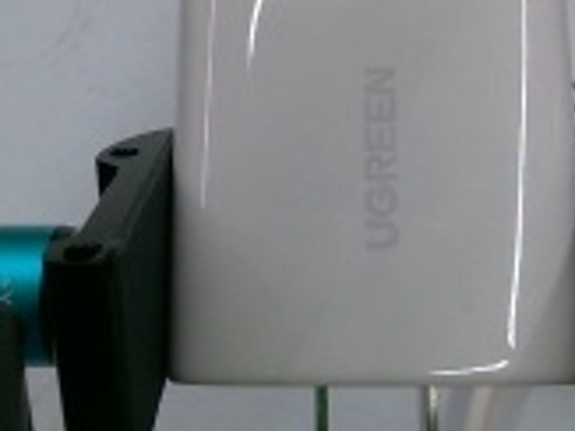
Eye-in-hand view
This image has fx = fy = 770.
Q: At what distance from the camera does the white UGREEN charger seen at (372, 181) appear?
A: 9.5 centimetres
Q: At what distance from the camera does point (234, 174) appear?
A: 9.7 centimetres
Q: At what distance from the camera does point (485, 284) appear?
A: 9.4 centimetres
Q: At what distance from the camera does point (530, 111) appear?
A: 9.6 centimetres
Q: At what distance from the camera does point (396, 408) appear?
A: 24.9 centimetres
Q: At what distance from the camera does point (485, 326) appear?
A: 9.4 centimetres
